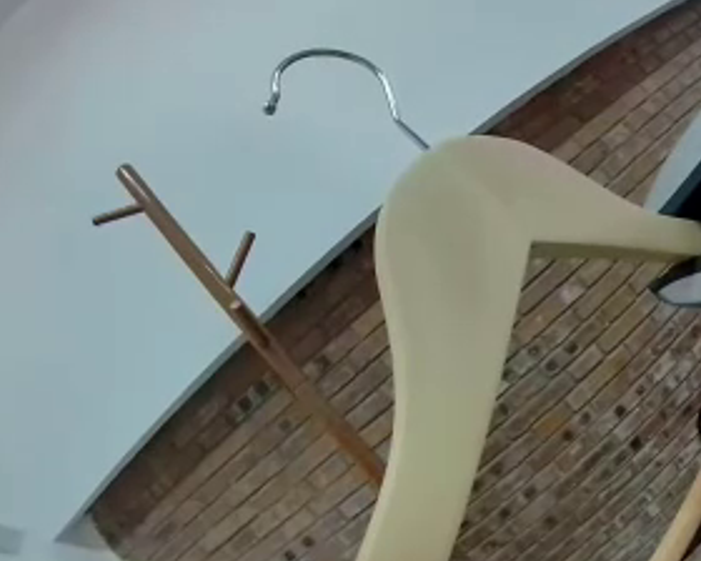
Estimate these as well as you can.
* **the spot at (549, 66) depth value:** 910mm
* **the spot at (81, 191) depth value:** 941mm
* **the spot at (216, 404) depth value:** 957mm
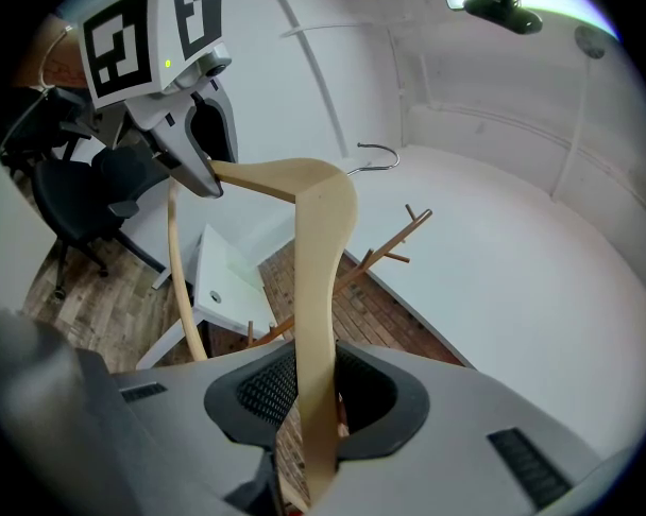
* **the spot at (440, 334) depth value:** 559mm
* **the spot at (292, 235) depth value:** 1508mm
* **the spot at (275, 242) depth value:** 1462mm
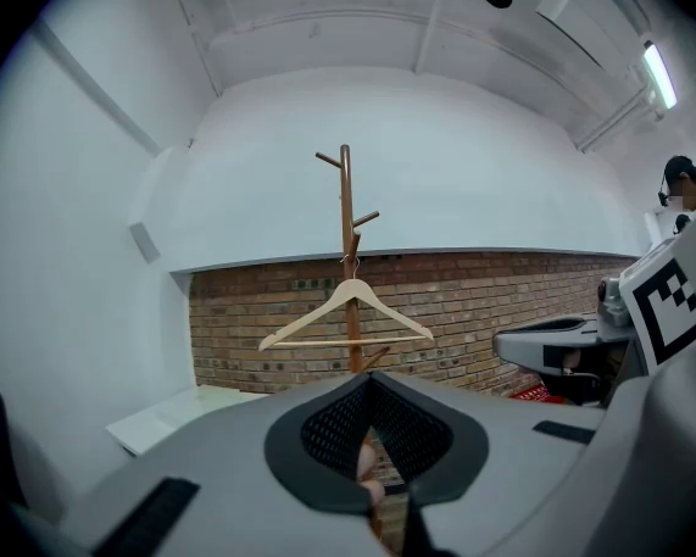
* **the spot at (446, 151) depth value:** 849mm
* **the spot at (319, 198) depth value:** 829mm
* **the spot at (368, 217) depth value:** 513mm
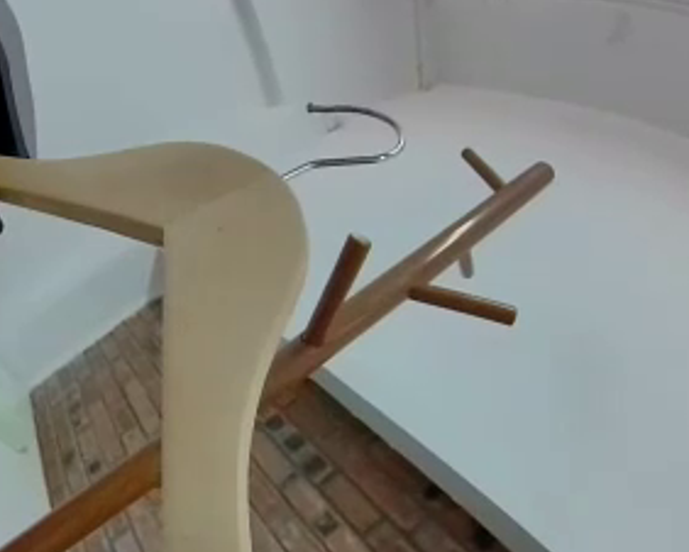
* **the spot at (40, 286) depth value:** 896mm
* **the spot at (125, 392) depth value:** 831mm
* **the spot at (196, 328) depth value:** 98mm
